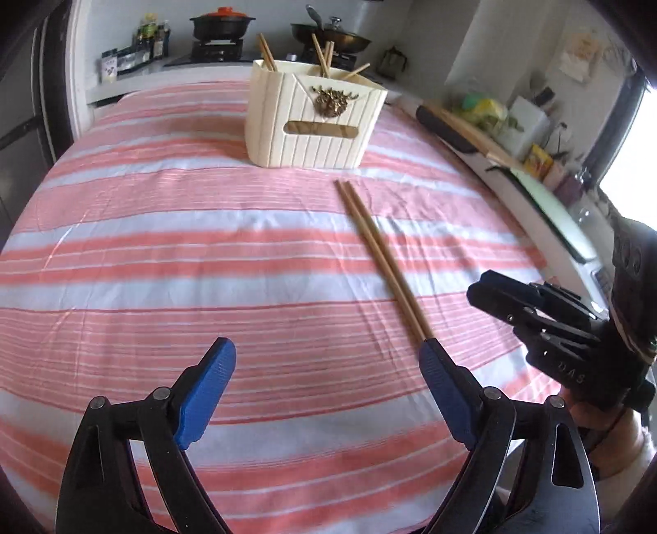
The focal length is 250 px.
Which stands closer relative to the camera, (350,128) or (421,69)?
(350,128)

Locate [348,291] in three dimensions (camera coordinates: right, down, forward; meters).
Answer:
(0.019, 0.016, 0.209)

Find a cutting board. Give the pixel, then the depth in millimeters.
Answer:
[459,123], 543 millimeters

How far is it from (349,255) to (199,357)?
155 millimetres

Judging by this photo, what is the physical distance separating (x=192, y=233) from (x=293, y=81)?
183 mm

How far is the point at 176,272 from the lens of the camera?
177mm

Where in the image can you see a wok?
(332, 35)

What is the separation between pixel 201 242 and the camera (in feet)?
0.659

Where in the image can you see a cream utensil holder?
(313, 119)

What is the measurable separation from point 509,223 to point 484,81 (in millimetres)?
780

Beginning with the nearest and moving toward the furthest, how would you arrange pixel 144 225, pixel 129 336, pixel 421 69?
1. pixel 129 336
2. pixel 144 225
3. pixel 421 69

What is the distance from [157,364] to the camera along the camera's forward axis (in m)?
0.133

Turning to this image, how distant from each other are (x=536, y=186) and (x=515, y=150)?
14.32 inches

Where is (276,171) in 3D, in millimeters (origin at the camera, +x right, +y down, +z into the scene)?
(-60, -120, 284)

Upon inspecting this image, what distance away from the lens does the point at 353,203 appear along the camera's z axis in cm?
27.8

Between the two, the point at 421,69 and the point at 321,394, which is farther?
the point at 421,69

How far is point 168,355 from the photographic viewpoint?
0.458ft

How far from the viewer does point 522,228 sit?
39.6 centimetres

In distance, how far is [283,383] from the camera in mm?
151

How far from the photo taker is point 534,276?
0.312 m

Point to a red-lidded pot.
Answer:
(221, 20)
